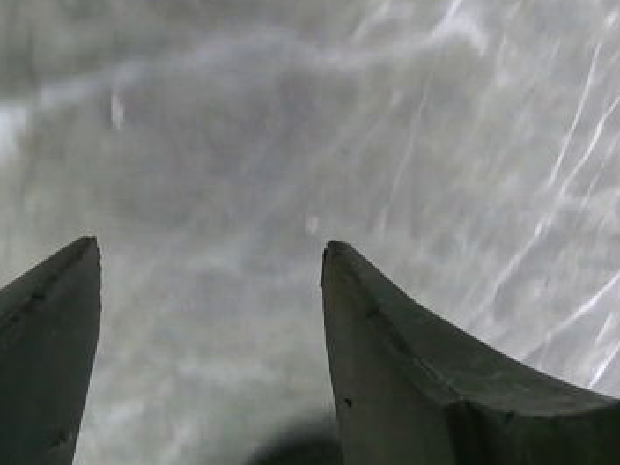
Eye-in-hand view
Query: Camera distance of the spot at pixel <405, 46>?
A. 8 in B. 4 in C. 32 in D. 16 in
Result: A
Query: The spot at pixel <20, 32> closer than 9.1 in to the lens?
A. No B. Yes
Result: B
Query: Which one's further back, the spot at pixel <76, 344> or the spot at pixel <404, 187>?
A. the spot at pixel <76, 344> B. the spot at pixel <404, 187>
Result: B
